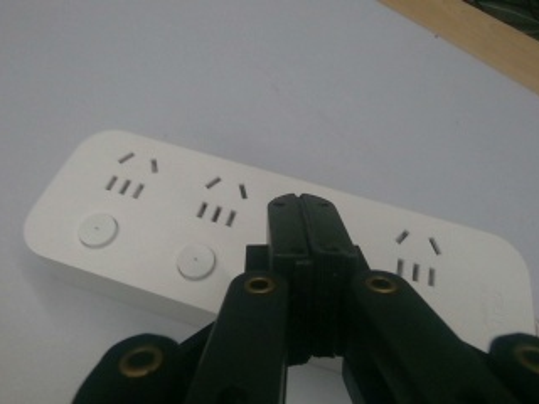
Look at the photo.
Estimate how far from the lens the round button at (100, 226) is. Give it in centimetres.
14.7 centimetres

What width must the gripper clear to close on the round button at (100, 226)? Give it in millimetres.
15 millimetres

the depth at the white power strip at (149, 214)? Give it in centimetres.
15.2 centimetres

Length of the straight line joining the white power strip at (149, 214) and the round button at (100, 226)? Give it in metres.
0.019 metres

